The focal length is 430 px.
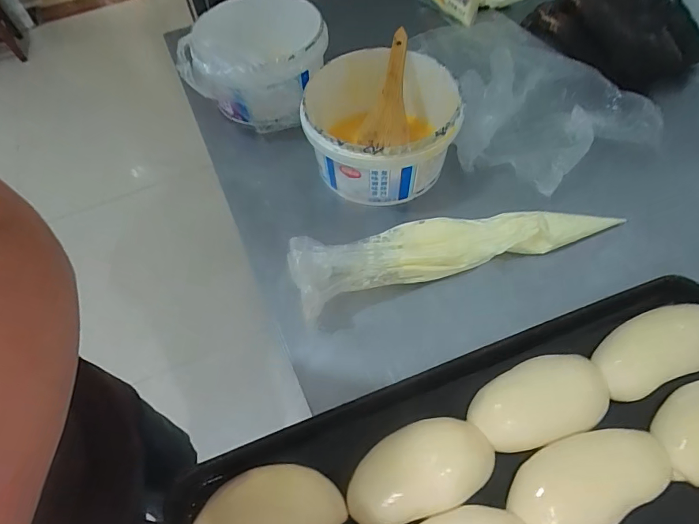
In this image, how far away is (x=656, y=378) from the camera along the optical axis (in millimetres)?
430

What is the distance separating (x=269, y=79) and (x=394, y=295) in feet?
1.145

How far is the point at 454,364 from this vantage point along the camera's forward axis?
17.69 inches

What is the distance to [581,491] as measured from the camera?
1.262ft

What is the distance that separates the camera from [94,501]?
21.20 inches

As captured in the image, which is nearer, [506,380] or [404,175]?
[506,380]

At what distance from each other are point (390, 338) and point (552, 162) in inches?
12.70

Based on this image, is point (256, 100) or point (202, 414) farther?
point (202, 414)

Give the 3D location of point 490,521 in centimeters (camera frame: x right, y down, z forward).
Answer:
(12.2, 22.5, 37.7)

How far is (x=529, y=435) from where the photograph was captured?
0.410 m

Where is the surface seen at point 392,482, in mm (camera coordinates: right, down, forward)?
(38, 194, 382)

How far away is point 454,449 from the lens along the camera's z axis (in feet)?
1.297

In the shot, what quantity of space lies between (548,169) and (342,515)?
1.584 ft

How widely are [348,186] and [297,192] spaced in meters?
0.099

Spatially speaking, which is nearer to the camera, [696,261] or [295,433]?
[295,433]

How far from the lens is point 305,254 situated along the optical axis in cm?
47.7

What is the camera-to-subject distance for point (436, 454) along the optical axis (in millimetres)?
386

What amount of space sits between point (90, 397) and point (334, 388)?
33.0cm

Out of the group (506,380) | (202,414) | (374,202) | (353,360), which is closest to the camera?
(506,380)

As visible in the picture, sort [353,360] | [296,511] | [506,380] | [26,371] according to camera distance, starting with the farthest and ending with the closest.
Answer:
[353,360], [506,380], [296,511], [26,371]

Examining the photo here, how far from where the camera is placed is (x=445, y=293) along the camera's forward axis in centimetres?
52.8

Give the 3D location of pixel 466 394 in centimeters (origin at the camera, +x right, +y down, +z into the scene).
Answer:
(12.5, 14.1, 46.2)

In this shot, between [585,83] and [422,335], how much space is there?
48.5cm
